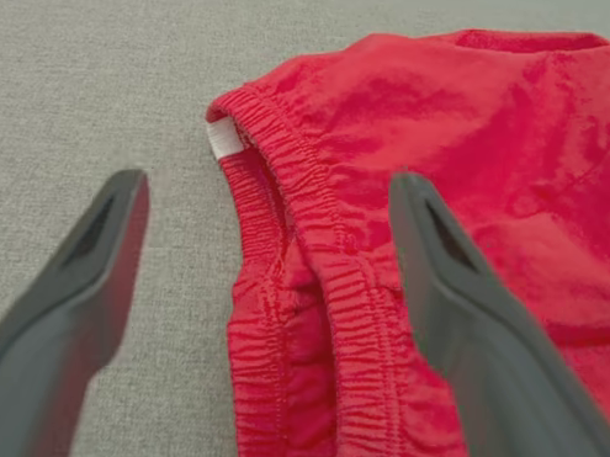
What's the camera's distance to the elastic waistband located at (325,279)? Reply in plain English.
Around 191 millimetres.
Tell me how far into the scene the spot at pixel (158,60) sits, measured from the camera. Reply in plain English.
It's about 321 millimetres away.
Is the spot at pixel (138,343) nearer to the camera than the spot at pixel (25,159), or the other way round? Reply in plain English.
The spot at pixel (138,343), it seems.
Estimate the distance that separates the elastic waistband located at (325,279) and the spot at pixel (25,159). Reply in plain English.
Roughly 153 millimetres in a straight line.
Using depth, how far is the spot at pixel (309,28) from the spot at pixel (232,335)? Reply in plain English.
About 240 millimetres apart.
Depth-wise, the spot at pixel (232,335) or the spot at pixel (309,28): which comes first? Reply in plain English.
That would be the spot at pixel (232,335).
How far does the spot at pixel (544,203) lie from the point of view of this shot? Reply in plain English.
Estimated at 254 millimetres.
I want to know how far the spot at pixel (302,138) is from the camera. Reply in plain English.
Depth: 235 millimetres.
